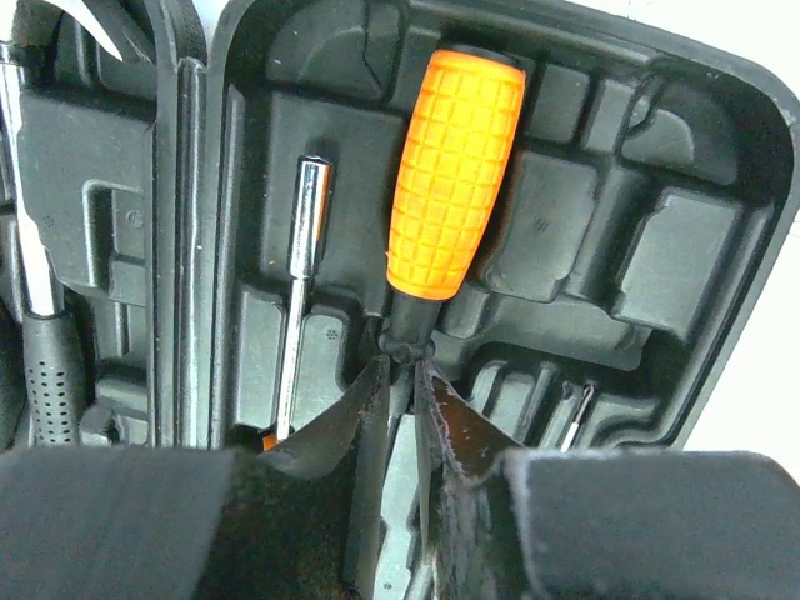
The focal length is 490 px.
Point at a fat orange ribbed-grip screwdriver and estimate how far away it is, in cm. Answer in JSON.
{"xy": [463, 128], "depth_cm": 11.7}
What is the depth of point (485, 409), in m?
0.158
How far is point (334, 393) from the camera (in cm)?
15.9
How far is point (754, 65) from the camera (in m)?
0.105
